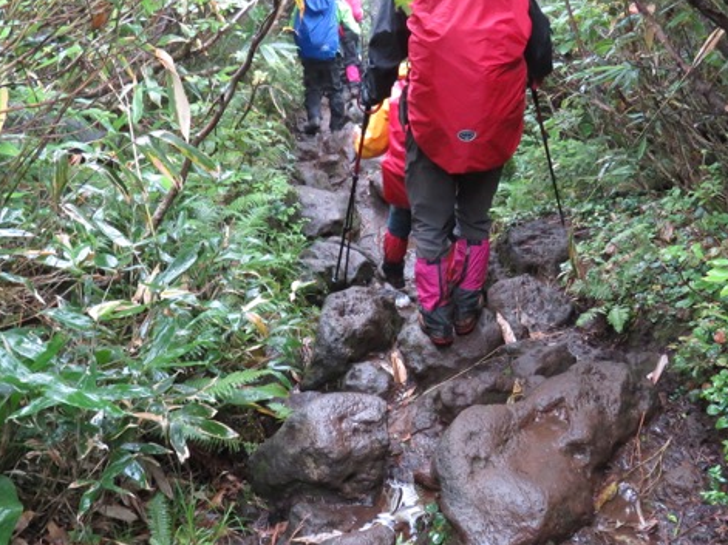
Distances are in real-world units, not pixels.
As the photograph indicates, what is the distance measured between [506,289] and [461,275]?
2.06 feet

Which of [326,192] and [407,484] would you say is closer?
[407,484]

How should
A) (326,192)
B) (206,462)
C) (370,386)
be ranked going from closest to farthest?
(206,462) < (370,386) < (326,192)

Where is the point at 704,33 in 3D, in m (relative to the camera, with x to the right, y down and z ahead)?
(2.13, -1.50, 4.21)

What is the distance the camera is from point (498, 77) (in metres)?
3.91

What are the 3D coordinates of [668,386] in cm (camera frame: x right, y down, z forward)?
(176, 66, 389)

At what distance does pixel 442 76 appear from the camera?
3918mm

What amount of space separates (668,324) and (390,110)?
2505 millimetres

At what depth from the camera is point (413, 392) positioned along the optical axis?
4700mm

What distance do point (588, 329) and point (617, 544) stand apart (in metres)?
1.80

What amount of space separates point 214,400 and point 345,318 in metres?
1.59

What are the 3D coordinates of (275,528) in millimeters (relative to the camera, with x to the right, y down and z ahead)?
(-464, 1367, 3672)

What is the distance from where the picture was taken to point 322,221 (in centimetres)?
690

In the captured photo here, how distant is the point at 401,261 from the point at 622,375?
2.41 metres

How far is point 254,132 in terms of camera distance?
7.47 metres

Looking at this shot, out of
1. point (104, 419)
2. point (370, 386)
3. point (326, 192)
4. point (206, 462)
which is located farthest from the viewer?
point (326, 192)

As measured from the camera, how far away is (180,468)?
3.60 m

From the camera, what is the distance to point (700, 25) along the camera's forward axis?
4.19 metres

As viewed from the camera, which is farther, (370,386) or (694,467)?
(370,386)

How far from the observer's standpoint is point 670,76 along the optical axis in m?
4.73

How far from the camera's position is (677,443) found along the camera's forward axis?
3.57 metres

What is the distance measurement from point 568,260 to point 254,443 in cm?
284

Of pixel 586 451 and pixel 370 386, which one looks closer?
pixel 586 451
